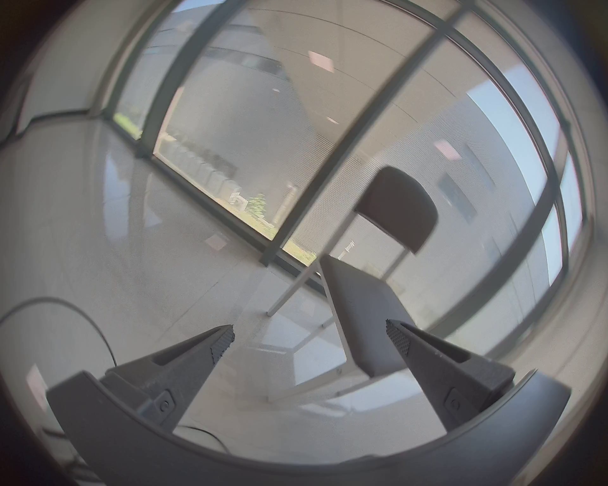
In the depth comparison of the surface at [216, 183] and the surface at [310, 163], the closer one is the surface at [310, 163].
The surface at [186, 235] appears at a camera distance of 30.0 inches.
A straight line from the surface at [186, 235] to the surface at [384, 183] would be 36.6 inches long.
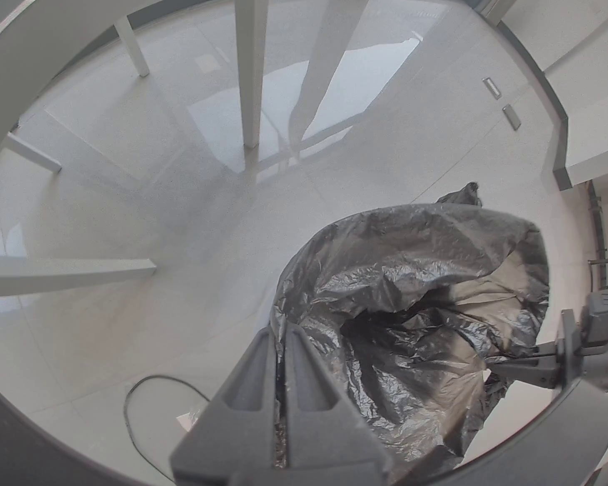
In the depth comparison of the surface at [284, 100] and the surface at [205, 287], the closer one is the surface at [205, 287].
The surface at [362, 177] appears at a camera distance of 18.5 inches.
A straight line from the surface at [284, 100] to the surface at [120, 359] would be 27.0 inches long.
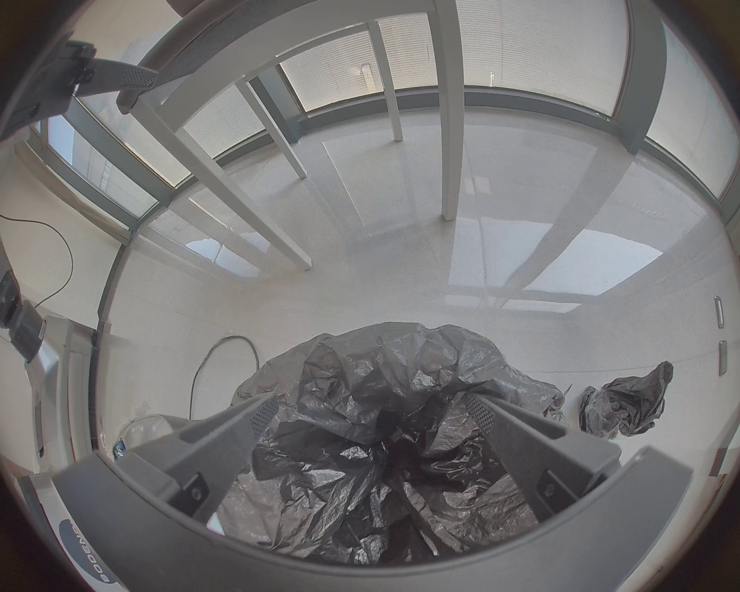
In the depth comparison of the surface at [544, 290] and the surface at [263, 177], the closer one is the surface at [544, 290].
The surface at [447, 193] appears at a camera distance of 12.7 inches.
A straight line from the surface at [310, 138] to the surface at [352, 300] would be 30.2 inches long.
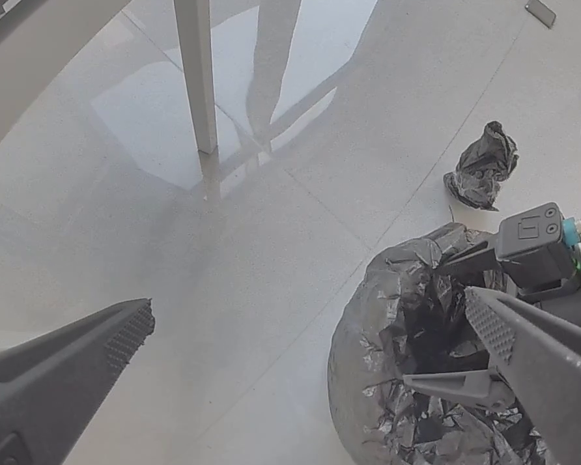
In the depth comparison of the surface at [230, 423] and the surface at [316, 32], the closer one is the surface at [230, 423].
The surface at [225, 151] appears at a camera distance of 20.8 inches.
A straight line from the surface at [290, 366] to the surface at [116, 140] would be 16.9 inches long.
